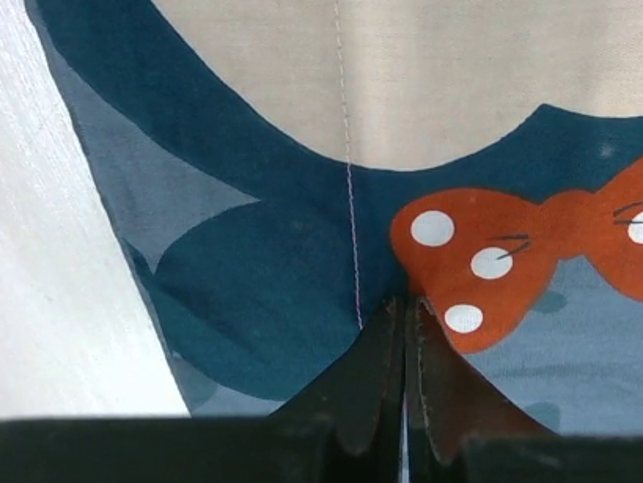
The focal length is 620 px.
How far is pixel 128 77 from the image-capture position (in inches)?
4.41

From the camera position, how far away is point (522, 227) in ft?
0.414

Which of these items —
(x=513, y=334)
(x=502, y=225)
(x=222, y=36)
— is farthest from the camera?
(x=513, y=334)

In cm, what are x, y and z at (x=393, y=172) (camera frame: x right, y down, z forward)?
(1.4, -1.4, 12.0)

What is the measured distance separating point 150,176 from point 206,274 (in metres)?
0.027

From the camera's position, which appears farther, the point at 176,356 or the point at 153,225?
the point at 176,356

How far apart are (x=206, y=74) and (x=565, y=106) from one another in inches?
2.54

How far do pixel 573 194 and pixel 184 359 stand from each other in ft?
0.337

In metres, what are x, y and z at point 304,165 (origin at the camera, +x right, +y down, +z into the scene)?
(-0.003, -0.015, 0.121)

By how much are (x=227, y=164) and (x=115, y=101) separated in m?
0.022

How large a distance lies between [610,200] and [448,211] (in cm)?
3.3

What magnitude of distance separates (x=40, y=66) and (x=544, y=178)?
0.095 m

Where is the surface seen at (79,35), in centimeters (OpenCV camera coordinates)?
(-4.0, -3.5, 10.8)

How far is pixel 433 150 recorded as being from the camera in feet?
0.381

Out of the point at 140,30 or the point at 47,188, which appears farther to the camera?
the point at 47,188

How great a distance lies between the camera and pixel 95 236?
0.448 feet

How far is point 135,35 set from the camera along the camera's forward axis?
0.350 ft

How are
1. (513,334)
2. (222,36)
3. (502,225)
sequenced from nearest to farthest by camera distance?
(222,36) → (502,225) → (513,334)

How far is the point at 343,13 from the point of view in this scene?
10.1 centimetres

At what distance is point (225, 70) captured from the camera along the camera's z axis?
0.109 metres

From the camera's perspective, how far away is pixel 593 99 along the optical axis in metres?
0.106

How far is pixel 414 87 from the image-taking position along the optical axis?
0.355ft
